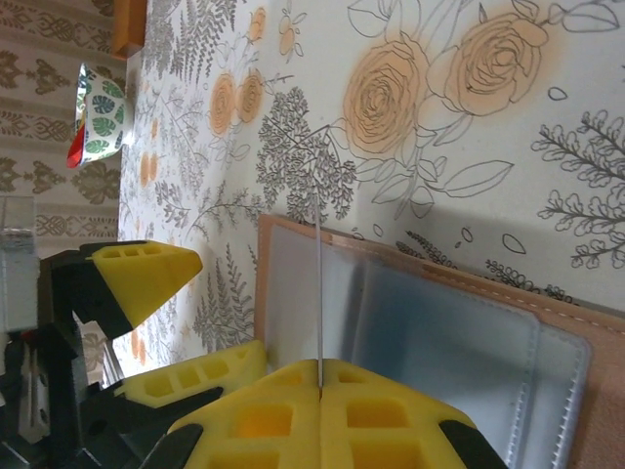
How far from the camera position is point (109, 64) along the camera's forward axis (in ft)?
1.890

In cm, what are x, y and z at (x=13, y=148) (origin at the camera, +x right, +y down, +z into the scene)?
(-42.2, -12.0, 52.7)

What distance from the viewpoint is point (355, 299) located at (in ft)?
0.458

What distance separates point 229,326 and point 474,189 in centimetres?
17.6

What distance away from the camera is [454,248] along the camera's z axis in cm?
11.0

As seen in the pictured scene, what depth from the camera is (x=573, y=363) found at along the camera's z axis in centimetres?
8.5

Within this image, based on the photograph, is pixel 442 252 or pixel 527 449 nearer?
pixel 527 449

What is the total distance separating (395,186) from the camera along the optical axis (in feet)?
0.424

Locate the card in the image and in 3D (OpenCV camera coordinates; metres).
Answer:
[319, 244], at (0.002, 0.004, 0.145)

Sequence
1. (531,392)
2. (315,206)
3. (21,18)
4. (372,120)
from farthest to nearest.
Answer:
1. (21,18)
2. (315,206)
3. (372,120)
4. (531,392)

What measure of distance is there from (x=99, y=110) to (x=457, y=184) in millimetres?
446

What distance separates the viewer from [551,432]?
0.088 m

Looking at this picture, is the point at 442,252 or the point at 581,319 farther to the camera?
the point at 442,252

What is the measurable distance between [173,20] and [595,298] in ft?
1.273

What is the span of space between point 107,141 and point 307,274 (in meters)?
0.397

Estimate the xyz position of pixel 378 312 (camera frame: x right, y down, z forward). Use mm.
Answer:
(21, 27, 130)

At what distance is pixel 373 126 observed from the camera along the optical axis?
0.451 ft

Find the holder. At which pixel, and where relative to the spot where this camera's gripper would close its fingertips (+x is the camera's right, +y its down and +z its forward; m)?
(420, 332), offset (0.031, -0.006, 0.022)

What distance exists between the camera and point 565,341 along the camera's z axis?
0.283ft
